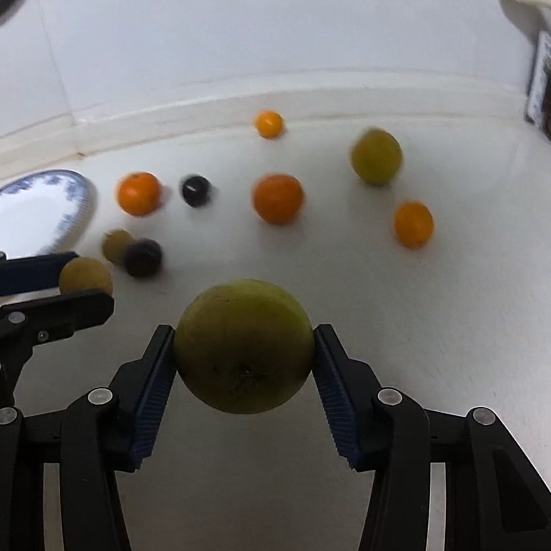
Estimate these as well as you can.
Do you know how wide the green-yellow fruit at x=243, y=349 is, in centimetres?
Approximately 4.4 centimetres.
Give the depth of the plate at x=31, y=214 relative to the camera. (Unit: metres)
Its depth is about 0.312 metres.
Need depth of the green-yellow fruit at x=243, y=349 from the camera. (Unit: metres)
Approximately 0.095 metres.
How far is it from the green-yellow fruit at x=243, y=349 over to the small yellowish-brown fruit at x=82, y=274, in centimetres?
Approximately 9.2 centimetres.
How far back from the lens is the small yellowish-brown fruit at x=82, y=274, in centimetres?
14.5 centimetres from the camera.
